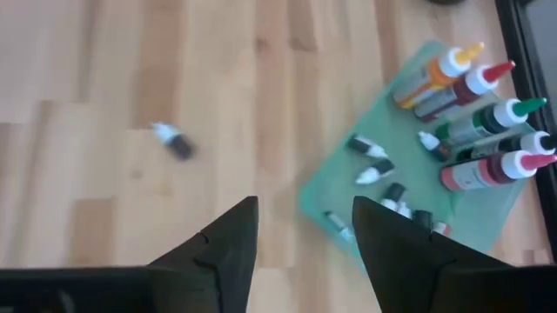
**Question:** How far is it, along the gripper's heading, from the fingertips to the bottle at 436,76? I need it in centimeters.
**Answer:** 22.1 cm

**Question:** Along the line the hand is pointing, how far ahead of the fingertips does the green tray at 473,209 lie? I need it in centimeters.
**Answer:** 22.1 cm

**Question:** Gripper-to-bottle at 436,76 alignment offset, please. I need it in centimeters.
**Answer:** right 15.9 cm; up 3.2 cm

**Question:** Which way and how far, horizontally and vertically, to line the fingers up with the green tray? I need it in centimeters.
**Answer:** right 23.9 cm; down 13.4 cm

